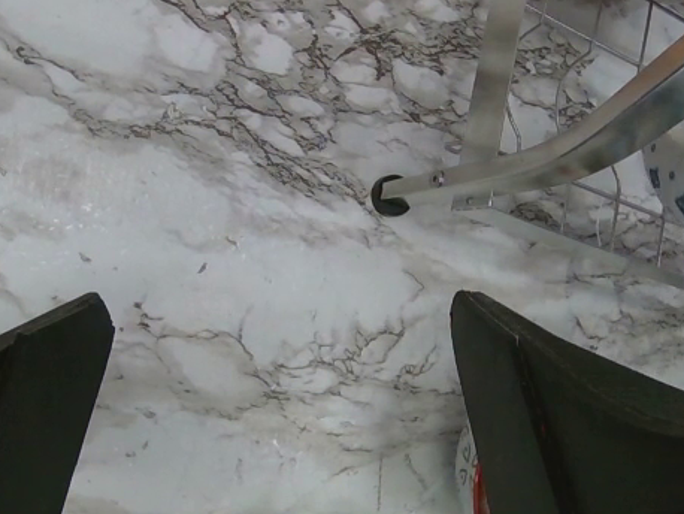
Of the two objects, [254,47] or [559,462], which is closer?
[559,462]

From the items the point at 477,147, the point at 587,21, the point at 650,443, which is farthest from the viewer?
the point at 587,21

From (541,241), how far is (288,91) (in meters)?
0.187

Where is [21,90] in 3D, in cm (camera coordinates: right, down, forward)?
(-14.6, -7.6, 25.4)

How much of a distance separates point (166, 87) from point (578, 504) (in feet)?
0.849

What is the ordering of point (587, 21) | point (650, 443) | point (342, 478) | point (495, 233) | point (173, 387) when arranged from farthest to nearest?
point (587, 21)
point (495, 233)
point (342, 478)
point (173, 387)
point (650, 443)

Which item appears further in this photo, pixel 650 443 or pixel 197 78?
pixel 197 78

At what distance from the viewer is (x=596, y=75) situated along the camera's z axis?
396 millimetres

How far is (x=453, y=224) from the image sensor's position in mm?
351

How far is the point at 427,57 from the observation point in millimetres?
342

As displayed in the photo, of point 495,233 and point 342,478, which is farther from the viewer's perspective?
point 495,233

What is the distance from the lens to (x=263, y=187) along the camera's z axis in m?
0.303

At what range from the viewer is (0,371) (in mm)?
96

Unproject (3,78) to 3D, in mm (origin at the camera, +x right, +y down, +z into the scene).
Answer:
(-153, -80, 251)

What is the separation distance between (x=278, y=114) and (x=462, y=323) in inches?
7.73

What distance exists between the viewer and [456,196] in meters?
0.250

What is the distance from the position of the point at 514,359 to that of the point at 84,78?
9.53 inches

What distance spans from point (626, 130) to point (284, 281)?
0.603 ft

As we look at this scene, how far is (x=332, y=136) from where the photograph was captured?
12.52 inches

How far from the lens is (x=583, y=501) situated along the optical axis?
8.2cm

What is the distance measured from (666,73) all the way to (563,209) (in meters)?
0.234

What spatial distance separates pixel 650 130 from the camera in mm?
172

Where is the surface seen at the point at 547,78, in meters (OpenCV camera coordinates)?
(0.132, -0.115, 0.379)
